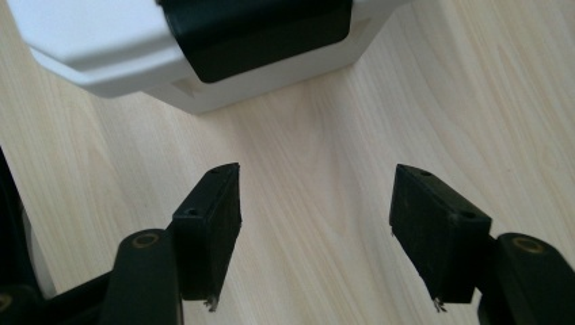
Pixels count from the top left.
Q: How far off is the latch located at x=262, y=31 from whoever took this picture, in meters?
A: 0.109 meters
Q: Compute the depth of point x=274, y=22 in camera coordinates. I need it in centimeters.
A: 10.7 centimeters
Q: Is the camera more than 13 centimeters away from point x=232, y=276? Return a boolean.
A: true
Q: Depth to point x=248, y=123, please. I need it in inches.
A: 9.8 inches
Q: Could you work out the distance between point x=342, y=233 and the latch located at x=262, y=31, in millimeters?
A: 184 millimeters
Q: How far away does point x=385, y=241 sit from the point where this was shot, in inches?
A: 9.7 inches
